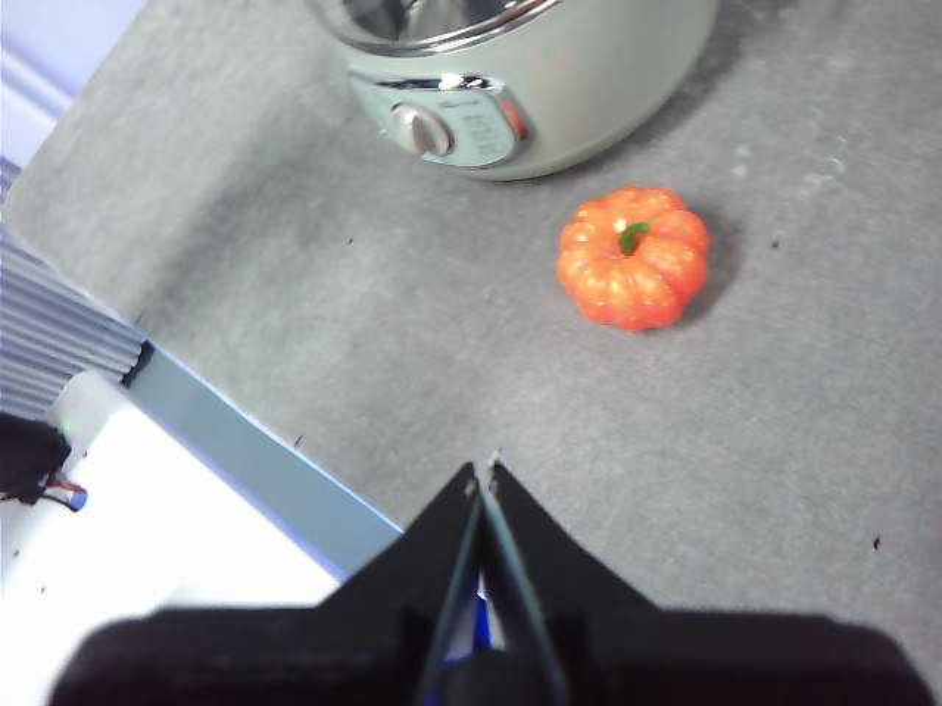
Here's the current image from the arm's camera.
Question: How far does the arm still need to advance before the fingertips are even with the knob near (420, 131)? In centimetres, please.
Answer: approximately 30.0 cm

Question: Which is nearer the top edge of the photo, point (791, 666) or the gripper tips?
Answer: the gripper tips

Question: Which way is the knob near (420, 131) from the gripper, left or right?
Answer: left

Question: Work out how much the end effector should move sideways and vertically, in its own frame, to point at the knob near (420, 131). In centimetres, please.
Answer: left by 3.6 cm, then up by 5.1 cm

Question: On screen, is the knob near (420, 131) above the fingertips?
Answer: yes

